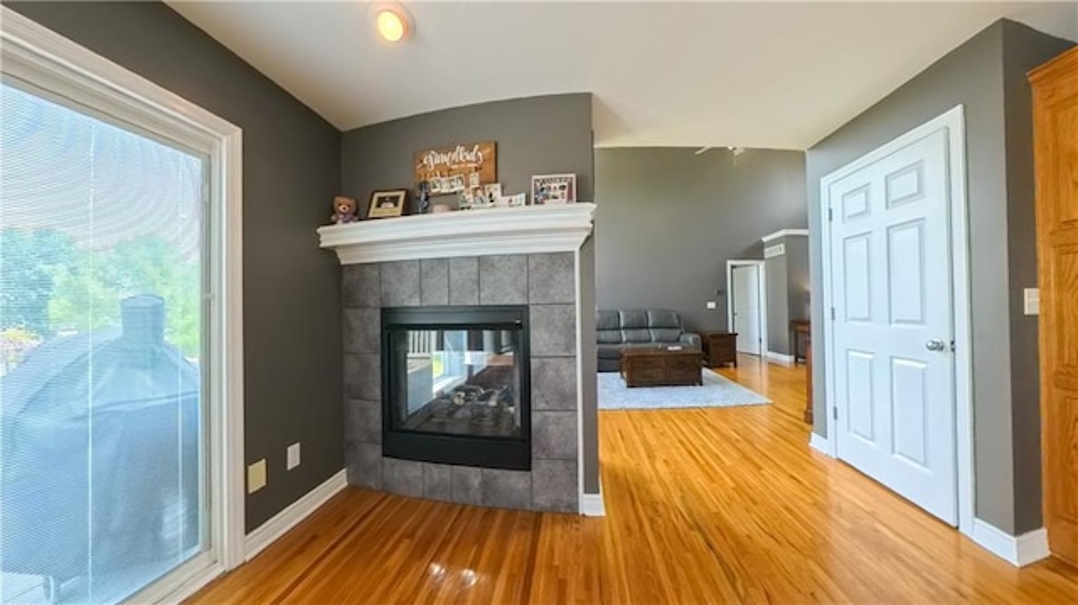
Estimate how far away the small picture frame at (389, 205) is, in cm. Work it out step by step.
Edges: (368, 203), (406, 203)
Real size ≈ 22.3 cm
Size in the image = 406 - 368 = 38 px
Focal length ≈ 400 px
Depth = focal length × real size / size in the image = 400 × 22.3 / 38 = 234.7 cm
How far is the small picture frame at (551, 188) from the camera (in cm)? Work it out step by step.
Edges: (531, 190), (576, 187)
Real size ≈ 24.4 cm
Size in the image = √((576 - 531)² + (190 - 187)²) = 45 px
Depth = focal length × real size / size in the image = 400 × 24.4 / 45 = 216.9 cm
